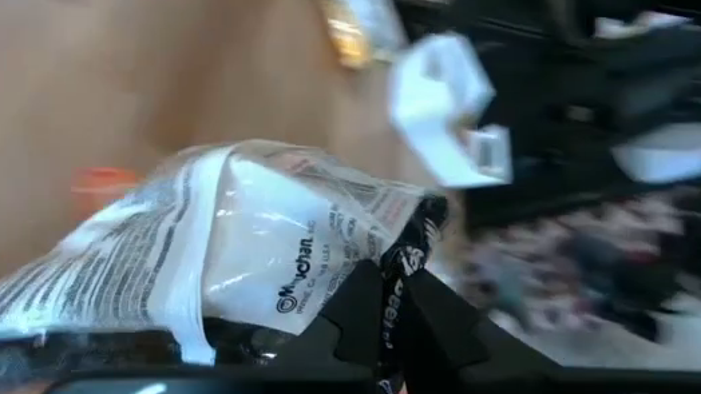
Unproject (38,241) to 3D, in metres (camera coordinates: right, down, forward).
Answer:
(-0.137, 0.019, 0.189)

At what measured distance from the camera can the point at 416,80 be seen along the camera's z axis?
1.702ft

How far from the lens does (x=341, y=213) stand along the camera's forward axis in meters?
0.112

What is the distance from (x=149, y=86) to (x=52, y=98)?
0.056m

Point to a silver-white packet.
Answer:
(229, 243)

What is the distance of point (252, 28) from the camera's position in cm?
34.6

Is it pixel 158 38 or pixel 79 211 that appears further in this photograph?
pixel 158 38

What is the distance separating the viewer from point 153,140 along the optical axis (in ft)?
0.816

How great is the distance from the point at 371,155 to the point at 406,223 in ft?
1.193

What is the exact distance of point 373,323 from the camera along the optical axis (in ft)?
0.233

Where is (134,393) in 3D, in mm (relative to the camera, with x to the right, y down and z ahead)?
(-17, 16, 34)

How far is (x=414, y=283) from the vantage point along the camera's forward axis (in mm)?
89

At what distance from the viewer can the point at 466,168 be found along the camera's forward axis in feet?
1.871

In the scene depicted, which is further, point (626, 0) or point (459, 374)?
point (626, 0)

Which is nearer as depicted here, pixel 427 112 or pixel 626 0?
pixel 626 0

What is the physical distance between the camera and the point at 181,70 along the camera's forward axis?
277mm

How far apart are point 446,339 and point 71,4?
0.256 meters

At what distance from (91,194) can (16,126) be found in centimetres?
4.2
